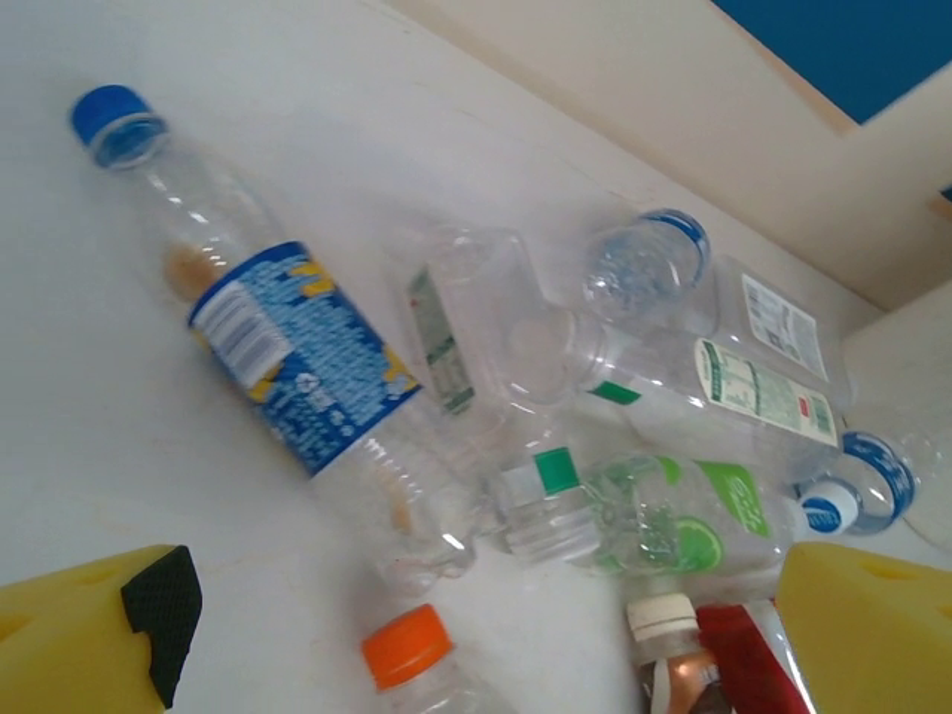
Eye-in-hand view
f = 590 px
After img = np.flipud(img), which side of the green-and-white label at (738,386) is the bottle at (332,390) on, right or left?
left
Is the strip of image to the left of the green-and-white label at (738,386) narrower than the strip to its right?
no
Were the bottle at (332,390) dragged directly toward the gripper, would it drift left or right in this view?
right
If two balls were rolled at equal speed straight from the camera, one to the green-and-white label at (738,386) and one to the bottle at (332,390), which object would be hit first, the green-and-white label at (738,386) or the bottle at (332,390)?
the bottle
